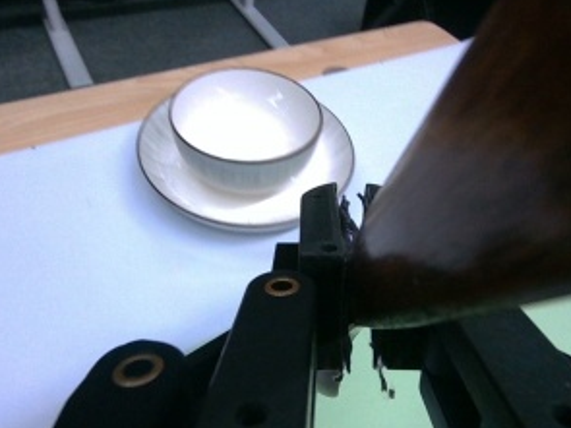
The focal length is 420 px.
The point at (393, 33) sits 0.63 metres from the camera.
The point at (341, 171) sits 0.36 metres from the camera.
The point at (161, 308) sits 0.29 metres from the camera.
